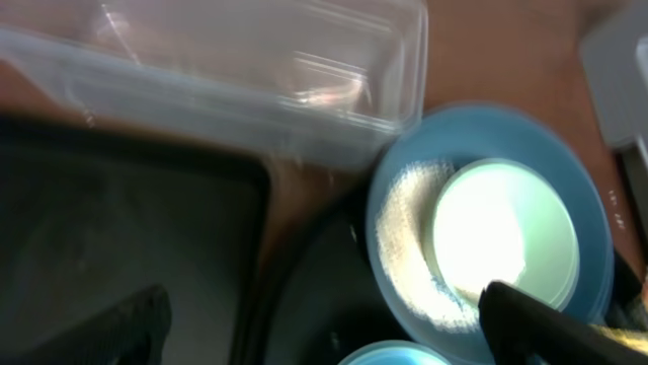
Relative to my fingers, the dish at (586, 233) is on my right.
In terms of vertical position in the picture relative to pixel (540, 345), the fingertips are further up.
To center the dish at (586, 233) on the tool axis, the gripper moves 0.214 meters right and 0.083 meters down.
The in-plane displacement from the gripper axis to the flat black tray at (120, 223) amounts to 0.162 meters left and 0.070 meters down.
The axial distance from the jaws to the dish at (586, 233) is 0.152 meters.
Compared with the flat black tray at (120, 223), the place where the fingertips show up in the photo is lower.
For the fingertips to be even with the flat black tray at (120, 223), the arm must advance 0.146 meters.
